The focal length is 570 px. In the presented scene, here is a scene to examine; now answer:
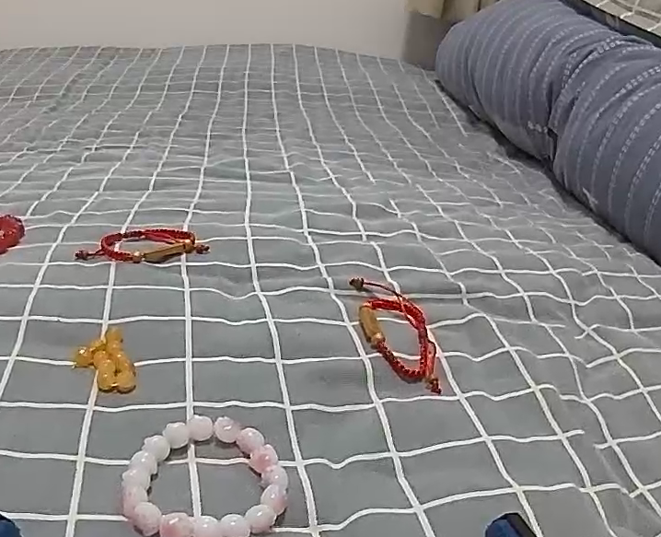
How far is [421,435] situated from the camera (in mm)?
269

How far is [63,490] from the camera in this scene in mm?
196

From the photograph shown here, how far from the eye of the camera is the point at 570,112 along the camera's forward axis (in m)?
0.705

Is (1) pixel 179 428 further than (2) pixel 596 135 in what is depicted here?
No

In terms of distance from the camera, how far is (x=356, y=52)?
1.276m

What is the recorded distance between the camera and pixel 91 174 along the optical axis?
22.42 inches

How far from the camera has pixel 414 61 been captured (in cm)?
131.9

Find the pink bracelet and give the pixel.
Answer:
[205, 479]

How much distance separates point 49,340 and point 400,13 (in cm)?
122.5

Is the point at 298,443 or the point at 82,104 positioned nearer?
the point at 298,443

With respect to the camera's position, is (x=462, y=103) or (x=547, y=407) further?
(x=462, y=103)

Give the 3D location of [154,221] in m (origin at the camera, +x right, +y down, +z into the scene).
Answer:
(-0.145, -0.042, 0.457)

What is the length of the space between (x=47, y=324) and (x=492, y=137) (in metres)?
0.863

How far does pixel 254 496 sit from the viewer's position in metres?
0.218

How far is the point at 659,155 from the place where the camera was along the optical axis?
20.10 inches

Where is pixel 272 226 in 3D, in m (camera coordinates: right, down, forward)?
(-0.047, -0.035, 0.468)

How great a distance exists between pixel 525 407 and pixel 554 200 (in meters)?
0.479

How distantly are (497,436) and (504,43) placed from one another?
2.607 ft
